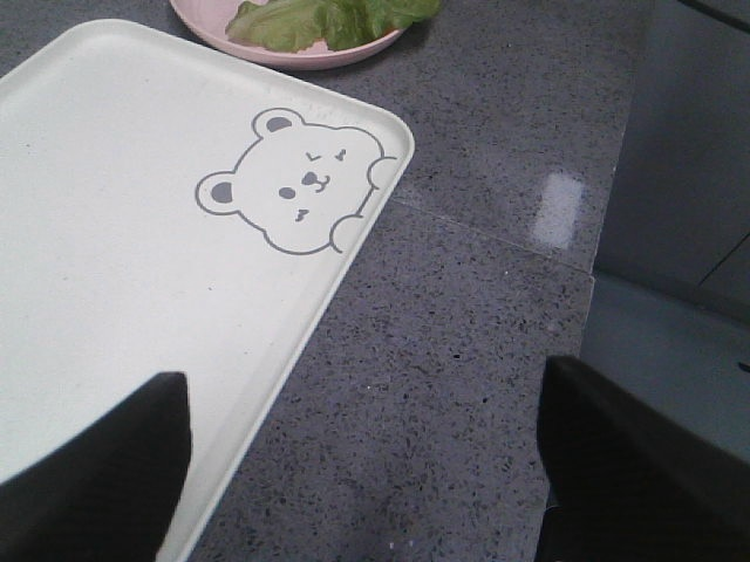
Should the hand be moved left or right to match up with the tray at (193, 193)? Left
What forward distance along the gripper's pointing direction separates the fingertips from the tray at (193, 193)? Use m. 0.243 m
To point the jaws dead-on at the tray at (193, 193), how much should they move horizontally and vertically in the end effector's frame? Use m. Left by 0.098 m, then down by 0.023 m
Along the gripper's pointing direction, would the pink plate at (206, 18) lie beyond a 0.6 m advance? No
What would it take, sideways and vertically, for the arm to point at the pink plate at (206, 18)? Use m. Left by 0.111 m, then up by 0.077 m
